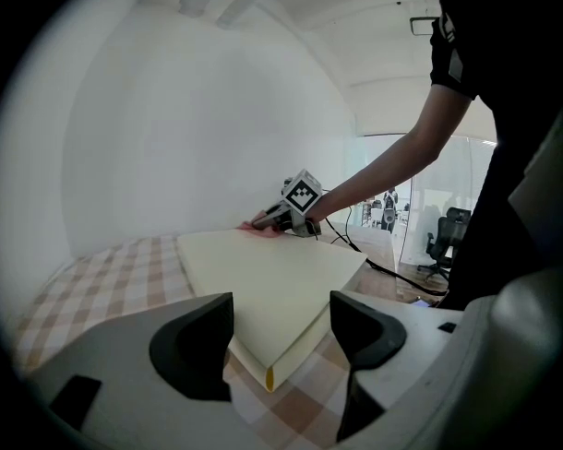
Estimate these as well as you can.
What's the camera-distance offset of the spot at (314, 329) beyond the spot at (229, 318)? 2.7 cm
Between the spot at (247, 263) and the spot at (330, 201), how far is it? 23.5 cm
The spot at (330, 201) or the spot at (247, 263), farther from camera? the spot at (330, 201)
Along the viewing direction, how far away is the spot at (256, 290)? 13.2 cm
